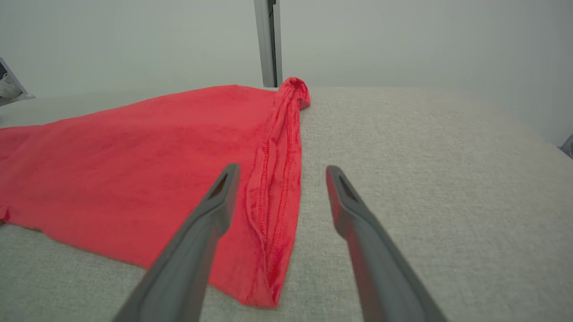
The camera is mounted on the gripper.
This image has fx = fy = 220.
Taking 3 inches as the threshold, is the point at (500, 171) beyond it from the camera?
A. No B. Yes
B
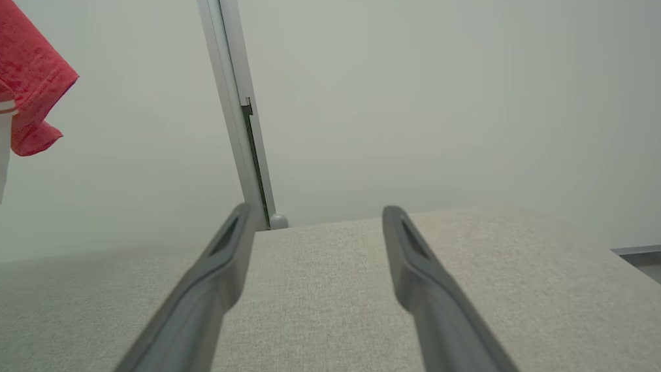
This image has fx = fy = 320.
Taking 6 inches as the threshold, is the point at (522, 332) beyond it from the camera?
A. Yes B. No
A
